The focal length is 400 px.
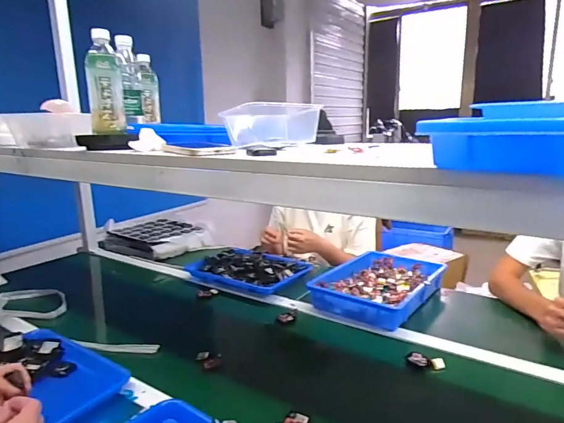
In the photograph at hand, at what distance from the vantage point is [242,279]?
3.591ft

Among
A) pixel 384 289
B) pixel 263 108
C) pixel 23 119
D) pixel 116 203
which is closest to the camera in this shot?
pixel 263 108

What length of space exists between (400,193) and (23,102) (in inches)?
52.29

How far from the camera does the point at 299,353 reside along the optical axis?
31.95 inches

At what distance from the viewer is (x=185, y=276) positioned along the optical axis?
1.161 meters

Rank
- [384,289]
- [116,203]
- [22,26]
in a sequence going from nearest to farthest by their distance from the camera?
[384,289] → [22,26] → [116,203]

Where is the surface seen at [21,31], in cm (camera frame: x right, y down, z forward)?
(-80.2, -55.5, 124.6)

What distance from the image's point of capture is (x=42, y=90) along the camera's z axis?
1.328 meters

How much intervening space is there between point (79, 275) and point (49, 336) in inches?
28.78

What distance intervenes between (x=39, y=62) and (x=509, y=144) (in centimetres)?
143.9

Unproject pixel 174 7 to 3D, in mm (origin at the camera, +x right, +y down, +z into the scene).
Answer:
(-568, -1084, 2143)

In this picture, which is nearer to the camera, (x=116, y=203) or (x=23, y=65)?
(x=23, y=65)

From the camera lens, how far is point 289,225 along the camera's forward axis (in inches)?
56.25

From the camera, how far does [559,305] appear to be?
2.565ft

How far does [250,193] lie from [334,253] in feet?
2.790

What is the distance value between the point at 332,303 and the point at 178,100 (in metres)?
1.613

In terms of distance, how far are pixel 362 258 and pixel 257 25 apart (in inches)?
81.28

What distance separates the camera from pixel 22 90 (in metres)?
1.268

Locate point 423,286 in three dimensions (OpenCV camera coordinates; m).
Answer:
(0.337, 0.178, 0.961)

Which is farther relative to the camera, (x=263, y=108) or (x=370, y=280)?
(x=370, y=280)

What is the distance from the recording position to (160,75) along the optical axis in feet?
6.701

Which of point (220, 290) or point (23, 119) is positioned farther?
point (220, 290)

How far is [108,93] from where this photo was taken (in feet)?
2.444
